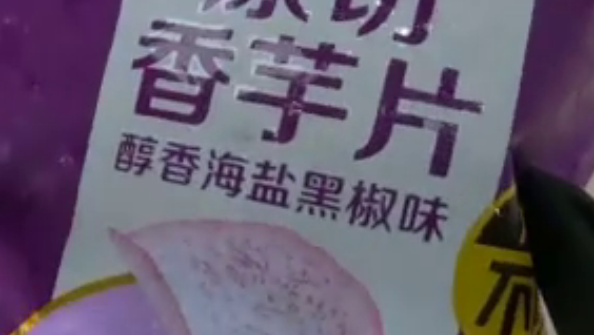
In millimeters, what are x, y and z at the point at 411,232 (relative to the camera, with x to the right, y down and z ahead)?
(19, 11, 118)

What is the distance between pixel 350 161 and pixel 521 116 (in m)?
0.030

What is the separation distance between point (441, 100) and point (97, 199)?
0.196 feet

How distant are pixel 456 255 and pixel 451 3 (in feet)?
0.139

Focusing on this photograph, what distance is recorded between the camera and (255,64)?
0.118m

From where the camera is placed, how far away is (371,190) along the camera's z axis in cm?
11.8

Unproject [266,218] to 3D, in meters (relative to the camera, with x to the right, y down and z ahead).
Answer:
(-0.005, 0.009, 0.116)

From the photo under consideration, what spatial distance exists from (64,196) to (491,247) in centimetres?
7.2

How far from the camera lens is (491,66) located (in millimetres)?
123

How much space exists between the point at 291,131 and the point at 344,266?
2.4cm

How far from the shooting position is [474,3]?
12.3 cm

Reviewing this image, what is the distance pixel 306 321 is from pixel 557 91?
58 millimetres

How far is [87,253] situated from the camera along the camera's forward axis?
11.3 centimetres

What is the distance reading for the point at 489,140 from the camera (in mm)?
121

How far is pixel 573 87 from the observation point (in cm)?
12.9

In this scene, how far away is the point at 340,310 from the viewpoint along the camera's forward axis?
11.5 centimetres

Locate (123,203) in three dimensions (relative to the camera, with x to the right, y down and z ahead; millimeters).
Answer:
(-30, 6, 114)

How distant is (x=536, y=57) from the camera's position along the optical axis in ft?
0.409
